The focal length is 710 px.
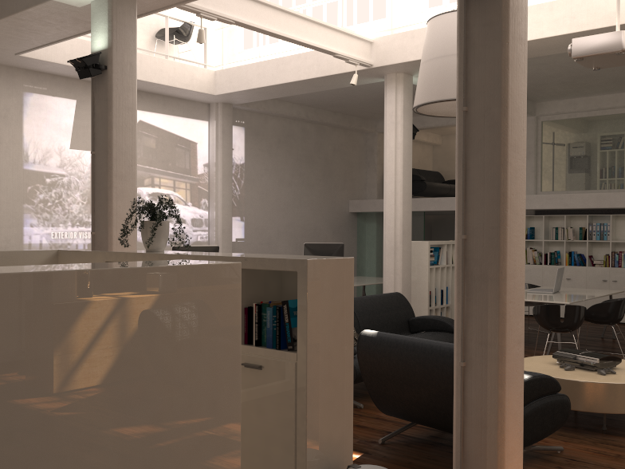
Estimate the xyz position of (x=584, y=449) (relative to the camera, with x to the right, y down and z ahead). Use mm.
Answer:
(2631, 2079, 6901)

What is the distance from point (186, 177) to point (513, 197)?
11.3m

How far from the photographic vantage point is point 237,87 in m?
14.6

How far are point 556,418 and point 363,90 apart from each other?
435 inches

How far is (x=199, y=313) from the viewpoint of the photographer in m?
3.98

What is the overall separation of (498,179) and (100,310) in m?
3.03

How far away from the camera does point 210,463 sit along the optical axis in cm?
405

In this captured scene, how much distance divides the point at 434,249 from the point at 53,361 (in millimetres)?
11534

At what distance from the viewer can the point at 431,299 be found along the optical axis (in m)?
13.9

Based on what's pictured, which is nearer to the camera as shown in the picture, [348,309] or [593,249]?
[348,309]

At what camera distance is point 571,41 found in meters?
11.0

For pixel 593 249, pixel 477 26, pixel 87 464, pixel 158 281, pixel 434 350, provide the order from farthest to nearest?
pixel 593 249
pixel 434 350
pixel 477 26
pixel 158 281
pixel 87 464

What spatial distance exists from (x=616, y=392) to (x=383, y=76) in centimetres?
780

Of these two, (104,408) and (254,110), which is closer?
(104,408)

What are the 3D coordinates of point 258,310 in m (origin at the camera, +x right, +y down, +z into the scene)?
(-0.39, 0.54, 5.04)

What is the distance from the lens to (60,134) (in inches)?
522

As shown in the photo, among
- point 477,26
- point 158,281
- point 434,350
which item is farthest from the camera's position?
point 434,350

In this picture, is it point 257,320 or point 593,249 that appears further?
point 593,249

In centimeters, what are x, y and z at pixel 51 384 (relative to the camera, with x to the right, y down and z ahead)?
(-122, 70, 326)

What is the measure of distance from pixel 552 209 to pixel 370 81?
6.11 m

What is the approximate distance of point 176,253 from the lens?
579 cm

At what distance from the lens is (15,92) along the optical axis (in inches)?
494

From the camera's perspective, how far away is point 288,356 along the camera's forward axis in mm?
4831
